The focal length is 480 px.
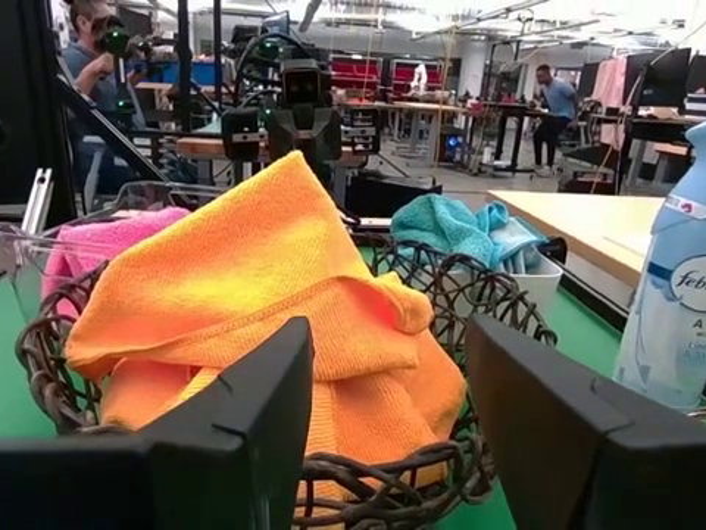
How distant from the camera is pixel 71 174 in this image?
0.703m

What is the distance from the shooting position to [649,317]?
355 mm

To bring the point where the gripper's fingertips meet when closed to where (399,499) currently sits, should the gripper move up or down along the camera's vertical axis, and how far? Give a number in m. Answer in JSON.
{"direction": "down", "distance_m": 0.076}

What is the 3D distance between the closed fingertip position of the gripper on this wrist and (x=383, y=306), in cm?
16.7

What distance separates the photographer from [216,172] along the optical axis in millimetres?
2401

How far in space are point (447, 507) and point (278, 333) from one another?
14.7 centimetres

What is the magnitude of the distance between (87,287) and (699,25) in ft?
17.947

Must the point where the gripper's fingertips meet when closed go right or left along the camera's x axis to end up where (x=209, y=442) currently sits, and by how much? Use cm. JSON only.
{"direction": "left", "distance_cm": 2.4}

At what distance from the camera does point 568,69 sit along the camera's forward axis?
4790 mm

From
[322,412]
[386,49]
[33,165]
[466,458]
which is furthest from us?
[386,49]

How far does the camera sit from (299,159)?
0.938ft

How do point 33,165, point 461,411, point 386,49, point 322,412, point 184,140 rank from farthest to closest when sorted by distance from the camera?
point 386,49 → point 184,140 → point 33,165 → point 461,411 → point 322,412

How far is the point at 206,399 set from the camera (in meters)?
0.068

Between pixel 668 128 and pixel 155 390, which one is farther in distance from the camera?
pixel 668 128

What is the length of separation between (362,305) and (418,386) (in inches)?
2.98

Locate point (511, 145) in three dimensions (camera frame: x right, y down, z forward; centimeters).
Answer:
(169.2, -128.6, 515.7)

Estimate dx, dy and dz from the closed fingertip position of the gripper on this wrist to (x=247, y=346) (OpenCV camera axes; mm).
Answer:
(-57, 20, 114)

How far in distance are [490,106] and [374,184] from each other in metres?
2.884

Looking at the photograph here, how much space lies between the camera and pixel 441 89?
5.054 meters

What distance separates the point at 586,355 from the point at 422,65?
4969 millimetres

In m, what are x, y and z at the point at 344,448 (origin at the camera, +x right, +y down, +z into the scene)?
(-0.004, 0.095, 0.248)

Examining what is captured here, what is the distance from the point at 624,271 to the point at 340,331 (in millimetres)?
604

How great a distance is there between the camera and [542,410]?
0.240 ft

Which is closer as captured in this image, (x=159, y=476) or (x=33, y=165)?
(x=159, y=476)

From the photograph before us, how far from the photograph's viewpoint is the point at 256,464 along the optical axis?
61 millimetres

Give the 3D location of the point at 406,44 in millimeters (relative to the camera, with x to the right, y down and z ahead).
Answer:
(539, -2217, 4809)

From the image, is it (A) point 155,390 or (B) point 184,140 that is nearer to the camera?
(A) point 155,390
